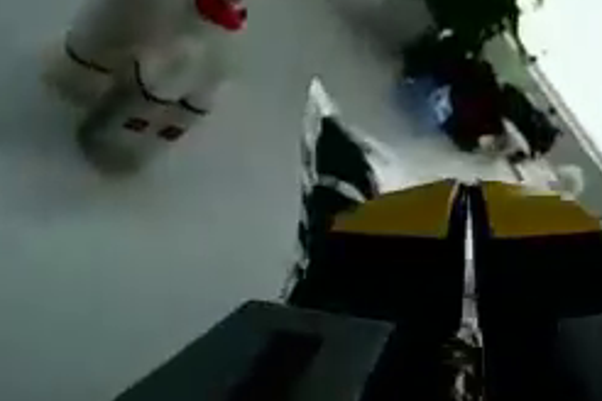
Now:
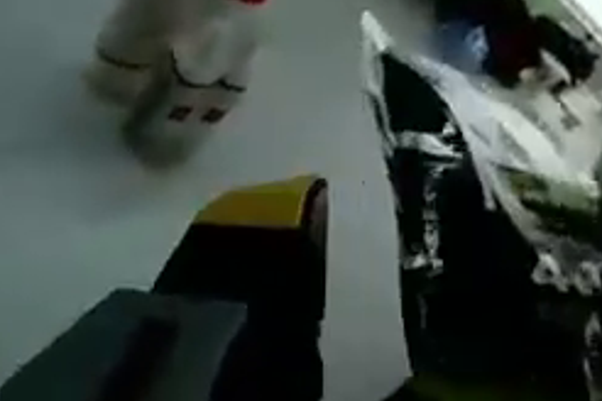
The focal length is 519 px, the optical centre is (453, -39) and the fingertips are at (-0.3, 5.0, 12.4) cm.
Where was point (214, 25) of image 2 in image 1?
[185, 44]
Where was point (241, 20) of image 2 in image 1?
[212, 44]
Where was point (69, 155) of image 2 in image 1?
[21, 147]
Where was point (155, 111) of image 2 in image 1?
[111, 118]
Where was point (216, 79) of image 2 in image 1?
[179, 98]
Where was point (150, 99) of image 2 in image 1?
[108, 104]
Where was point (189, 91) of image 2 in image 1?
[151, 105]
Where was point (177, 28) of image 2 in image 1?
[148, 40]
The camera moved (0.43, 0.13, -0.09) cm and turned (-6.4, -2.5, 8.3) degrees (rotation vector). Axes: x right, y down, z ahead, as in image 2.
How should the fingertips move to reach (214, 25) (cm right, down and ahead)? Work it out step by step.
Same point in image 1: (185, 44)
Lens distortion: too large to triangulate
Depth by eye: about 27.2 cm
Right of the camera: about -13.6 cm
Down from the camera: about 3.7 cm
Offset = (right, down, depth) - fingertips = (-13.6, 3.7, 27.2) - (-0.3, 5.0, 12.4) = (-13.3, -1.3, 14.8) cm
Would the fingertips close on that exact spot? no
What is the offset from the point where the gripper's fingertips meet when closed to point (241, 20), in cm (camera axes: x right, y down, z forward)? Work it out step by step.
Same point in image 1: (212, 44)
Lens distortion: too large to triangulate
Depth by eye: about 32.4 cm
Right of the camera: about -14.2 cm
Down from the camera: about 4.0 cm
Offset = (right, down, depth) - fingertips = (-14.2, 4.0, 32.4) - (-0.3, 5.0, 12.4) = (-13.9, -1.0, 20.0) cm
Would the fingertips close on that exact spot? no
